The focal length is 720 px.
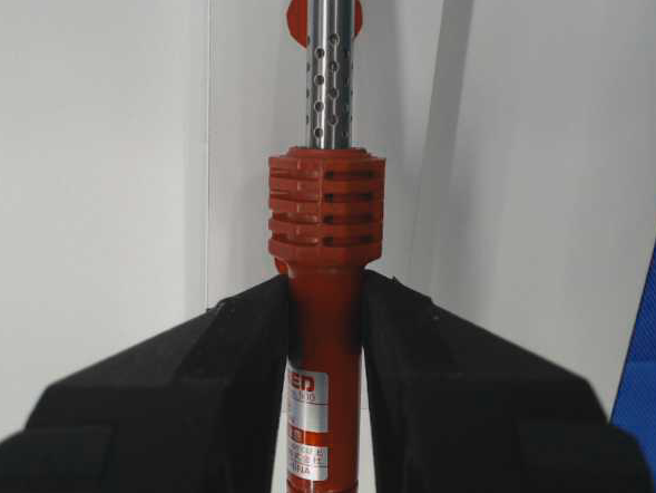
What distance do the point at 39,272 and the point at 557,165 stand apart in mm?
160

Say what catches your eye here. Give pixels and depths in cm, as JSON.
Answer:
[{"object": "soldering iron", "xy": [323, 348], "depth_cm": 15.5}]

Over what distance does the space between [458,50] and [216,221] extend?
0.274 feet

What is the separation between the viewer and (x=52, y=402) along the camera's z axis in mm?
81

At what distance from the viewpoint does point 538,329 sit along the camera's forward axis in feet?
0.811

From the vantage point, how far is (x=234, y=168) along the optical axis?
19.4cm

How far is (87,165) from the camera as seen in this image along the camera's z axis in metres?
0.202

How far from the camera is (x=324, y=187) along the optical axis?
0.145 metres

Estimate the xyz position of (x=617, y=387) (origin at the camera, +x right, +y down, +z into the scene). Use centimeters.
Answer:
(10.5, 5.1, 26.2)

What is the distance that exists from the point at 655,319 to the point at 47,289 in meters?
0.203

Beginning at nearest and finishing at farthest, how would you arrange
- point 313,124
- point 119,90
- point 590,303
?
point 313,124
point 119,90
point 590,303

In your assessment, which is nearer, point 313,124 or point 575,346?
point 313,124

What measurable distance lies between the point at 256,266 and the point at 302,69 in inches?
2.25

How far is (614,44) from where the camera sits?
21.3cm

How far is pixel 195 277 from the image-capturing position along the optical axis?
0.220 metres

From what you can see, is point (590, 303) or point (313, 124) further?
point (590, 303)

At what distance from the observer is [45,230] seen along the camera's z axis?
208mm

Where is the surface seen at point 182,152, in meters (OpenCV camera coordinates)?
(-0.041, -0.026, 0.202)
